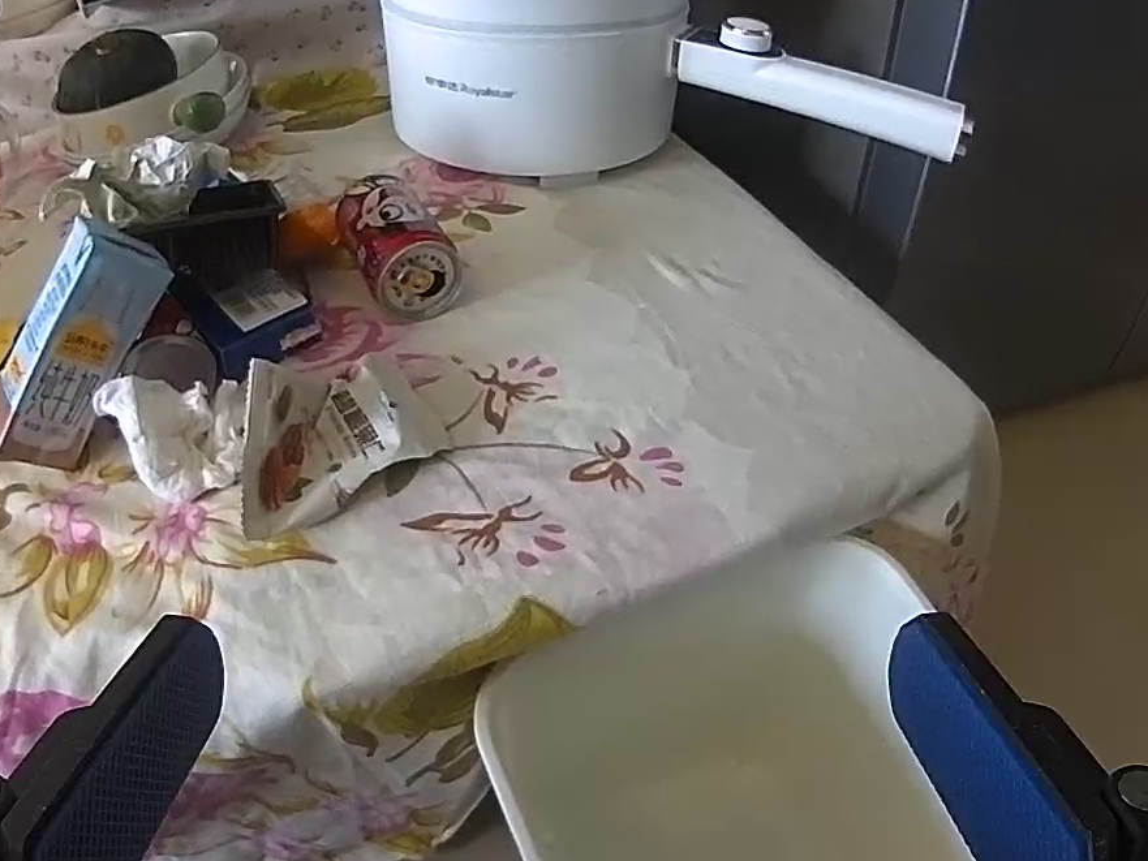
**Question:** What's the range from the camera to the white electric pot at x=536, y=14? Round it. Don't use digits.
**Answer:** Forty-five centimetres.

**Question:** Give me the width of the red drink can at x=398, y=244, please. Round it. Don't use digits.
**Answer:** Five centimetres.

**Question:** Estimate, in the real 3D scene, the distance from the white electric pot at x=536, y=14 to the red drink can at x=398, y=244. Round it. Don't use digits.
**Answer:** Seventeen centimetres.

**Question:** How far is the red drink can at x=398, y=244 from where the picture was taken? Round it. Don't use digits.
**Answer:** Forty centimetres.

